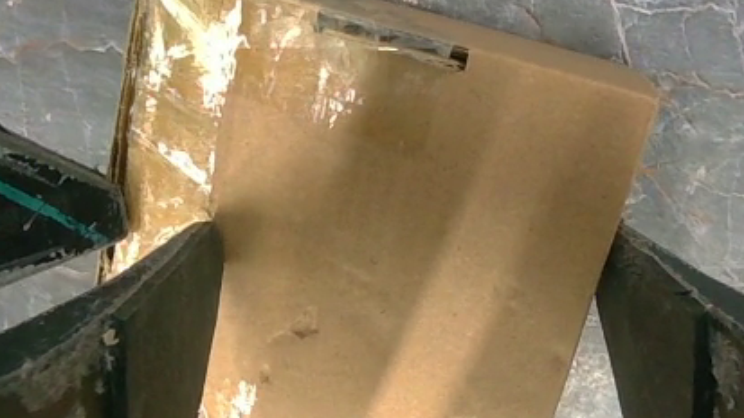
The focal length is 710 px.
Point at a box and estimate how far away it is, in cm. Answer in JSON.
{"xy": [409, 173], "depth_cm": 13.4}
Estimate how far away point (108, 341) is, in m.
0.092
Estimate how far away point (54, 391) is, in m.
0.078
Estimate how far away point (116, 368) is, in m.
0.094
